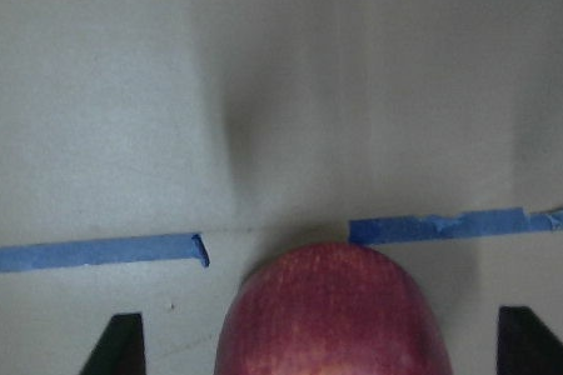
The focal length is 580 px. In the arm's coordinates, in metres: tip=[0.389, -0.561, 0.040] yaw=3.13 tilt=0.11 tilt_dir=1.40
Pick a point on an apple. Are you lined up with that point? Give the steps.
Apple: pixel (330, 331)
Going straight down, the gripper lands at: (316, 323)
Gap right in the picture: about 0.003 m
Gap up in the picture: about 0.002 m
Picture right, in the arm's axes = (cos(yaw), sin(yaw)) = (cos(3.13), sin(3.13)) = (-1.000, 0.012)
Picture up, in the arm's axes = (-sin(yaw), cos(yaw)) = (-0.012, -1.000)
Move = gap right * picture right + gap up * picture up = 0.003 * (-1.000, 0.012) + 0.002 * (-0.012, -1.000) = (-0.003, -0.002) m
Goal = tip + move = (0.389, -0.561) + (-0.003, -0.002) = (0.386, -0.563) m
Distance to move = sqrt((-0.003)^2 + (-0.002)^2) = 0.004 m
Lined up (within 0.02 m)? 0.004 < 0.02, so yes
